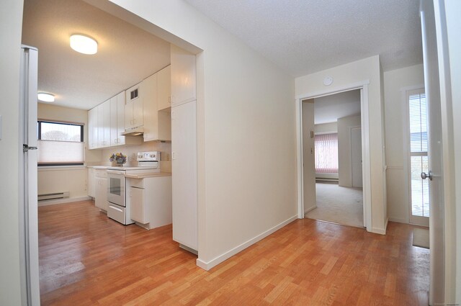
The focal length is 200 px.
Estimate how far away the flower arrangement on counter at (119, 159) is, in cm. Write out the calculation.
Opposite edges: (109, 159), (126, 159)
Actual size ≈ 38.2 cm
Size in pixels = 126 - 109 = 17 px
Depth = focal length * actual size / size in pixels = 200 * 38.2 / 17 = 449.4 cm
